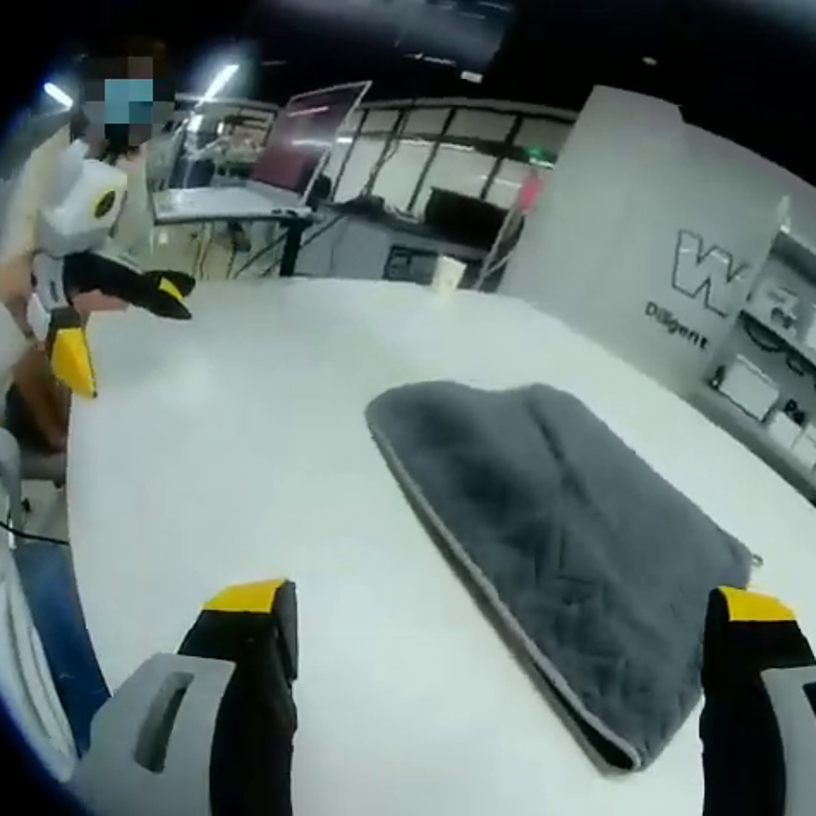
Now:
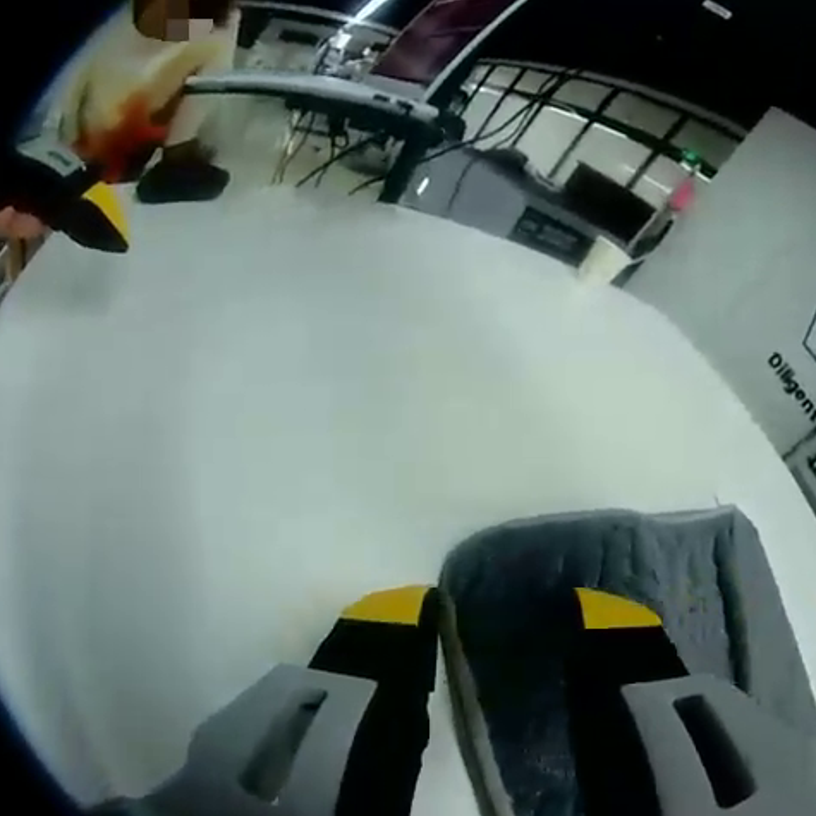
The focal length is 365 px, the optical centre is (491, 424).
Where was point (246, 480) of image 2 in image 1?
[279, 397]
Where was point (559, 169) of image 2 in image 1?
[416, 199]
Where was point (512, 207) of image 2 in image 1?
[380, 249]
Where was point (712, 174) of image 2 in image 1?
[554, 160]
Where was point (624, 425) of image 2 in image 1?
[461, 363]
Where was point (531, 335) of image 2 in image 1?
[395, 332]
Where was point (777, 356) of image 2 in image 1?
[652, 305]
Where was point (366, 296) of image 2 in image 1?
[301, 331]
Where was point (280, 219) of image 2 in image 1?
[234, 300]
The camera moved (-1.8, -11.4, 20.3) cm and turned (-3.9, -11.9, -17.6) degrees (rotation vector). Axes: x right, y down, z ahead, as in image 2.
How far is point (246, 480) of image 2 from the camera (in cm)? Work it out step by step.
Same point in image 1: (279, 397)
Lens distortion: too large to triangulate
Depth ≈ 11.3 cm
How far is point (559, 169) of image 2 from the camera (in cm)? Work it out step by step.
Same point in image 1: (416, 199)
Lens distortion: too large to triangulate
Depth ≈ 324.7 cm
